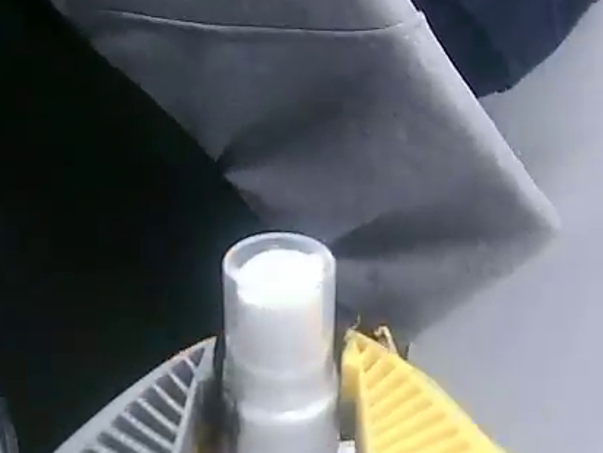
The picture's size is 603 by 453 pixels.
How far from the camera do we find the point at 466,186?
43.0 centimetres

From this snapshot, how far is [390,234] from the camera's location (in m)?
0.490

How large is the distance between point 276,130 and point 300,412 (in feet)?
1.174

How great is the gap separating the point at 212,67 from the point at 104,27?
0.264 ft

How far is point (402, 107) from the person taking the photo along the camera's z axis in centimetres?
40.1

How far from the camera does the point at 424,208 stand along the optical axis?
45.9 centimetres

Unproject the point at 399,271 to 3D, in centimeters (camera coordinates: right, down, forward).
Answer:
(7.7, 3.5, 51.6)

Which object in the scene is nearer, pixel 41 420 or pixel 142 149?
pixel 41 420

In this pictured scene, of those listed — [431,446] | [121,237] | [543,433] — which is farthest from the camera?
[543,433]

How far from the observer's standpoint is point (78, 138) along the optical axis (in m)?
0.418

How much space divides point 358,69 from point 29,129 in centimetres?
19.4

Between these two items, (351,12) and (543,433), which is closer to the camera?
(351,12)

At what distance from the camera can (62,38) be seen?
44.9 centimetres

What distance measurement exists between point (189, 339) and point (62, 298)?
8.8cm

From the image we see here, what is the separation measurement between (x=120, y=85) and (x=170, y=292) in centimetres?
15.7

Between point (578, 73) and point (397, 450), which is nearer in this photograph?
point (397, 450)

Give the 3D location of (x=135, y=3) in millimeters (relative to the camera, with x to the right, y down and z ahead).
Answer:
(-107, -142, 435)

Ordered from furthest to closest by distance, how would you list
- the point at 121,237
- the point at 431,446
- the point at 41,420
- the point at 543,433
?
the point at 543,433
the point at 121,237
the point at 41,420
the point at 431,446

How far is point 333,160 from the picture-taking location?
18.14 inches

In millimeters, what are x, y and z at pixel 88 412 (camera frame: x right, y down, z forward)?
(-107, 94, 334)

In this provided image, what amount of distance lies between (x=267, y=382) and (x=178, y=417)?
0.019 m

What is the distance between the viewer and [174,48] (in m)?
0.449

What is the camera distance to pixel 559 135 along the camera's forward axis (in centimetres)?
92.5
